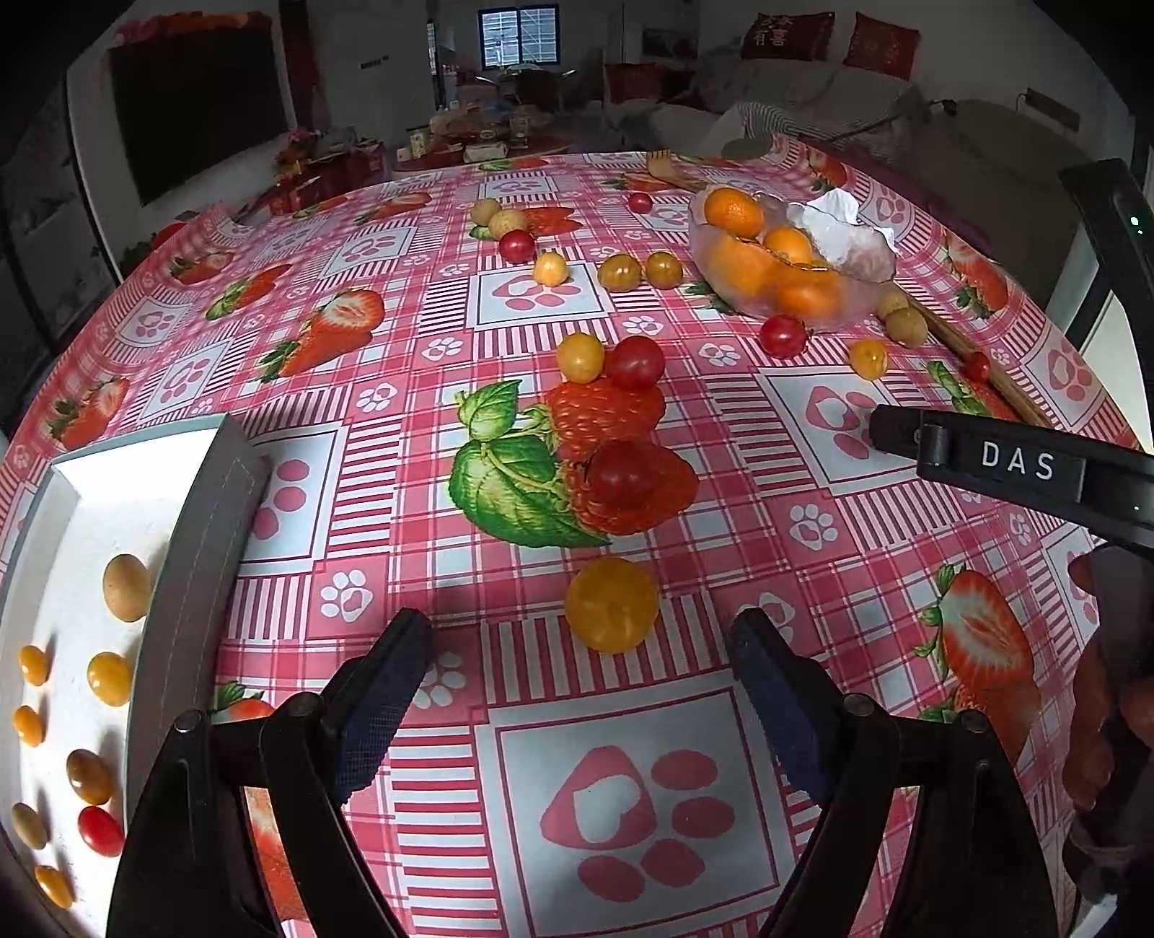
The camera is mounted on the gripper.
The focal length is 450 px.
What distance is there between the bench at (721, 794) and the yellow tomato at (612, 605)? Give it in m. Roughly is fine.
0.06
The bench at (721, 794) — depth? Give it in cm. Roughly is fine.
9
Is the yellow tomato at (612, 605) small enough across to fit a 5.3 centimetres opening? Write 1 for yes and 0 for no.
1
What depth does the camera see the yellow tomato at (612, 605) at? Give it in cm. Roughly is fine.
11
